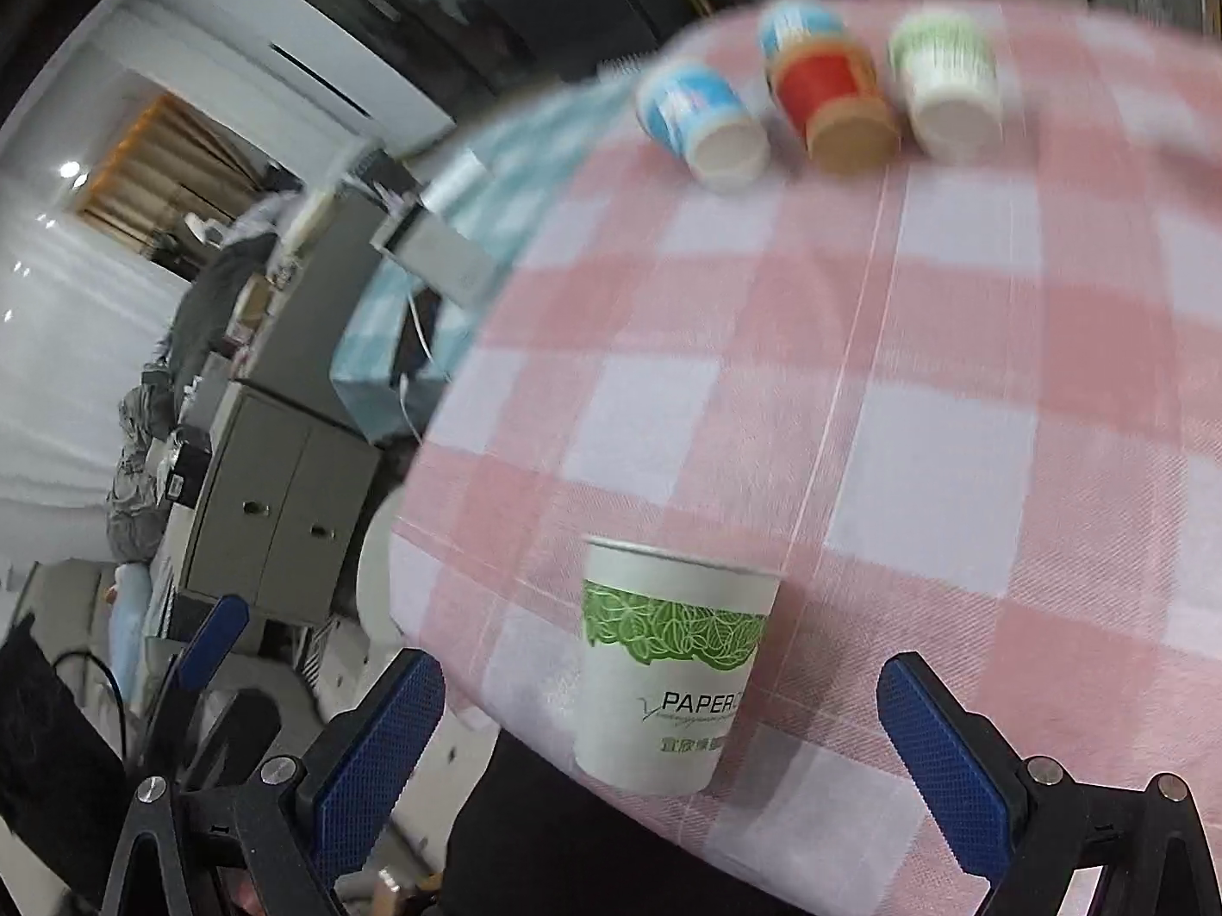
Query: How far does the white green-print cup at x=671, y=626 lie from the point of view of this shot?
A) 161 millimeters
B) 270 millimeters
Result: A) 161 millimeters
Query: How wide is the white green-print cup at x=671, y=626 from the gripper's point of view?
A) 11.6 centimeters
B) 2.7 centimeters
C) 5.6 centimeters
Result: C) 5.6 centimeters
